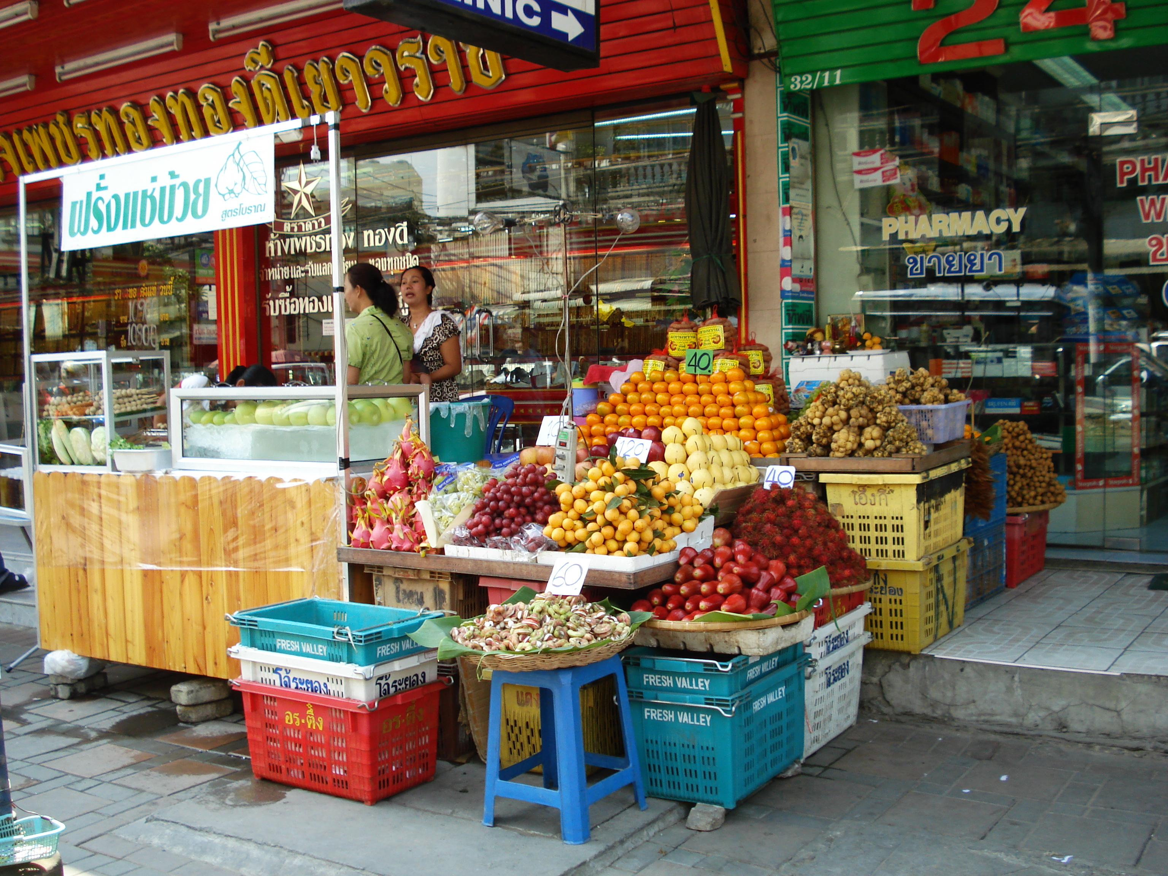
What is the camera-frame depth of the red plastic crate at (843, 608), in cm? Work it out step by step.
Edge pixels: (814, 619), (867, 591)
Real size across the view ≈ 27.4 cm
Apparent size = √((867 - 814)² + (619 - 591)²) = 60 px
Focal length ≈ 1020 px
Distance from the camera = focal length · real size / apparent size = 1020 · 27.4 / 60 = 465.8 cm
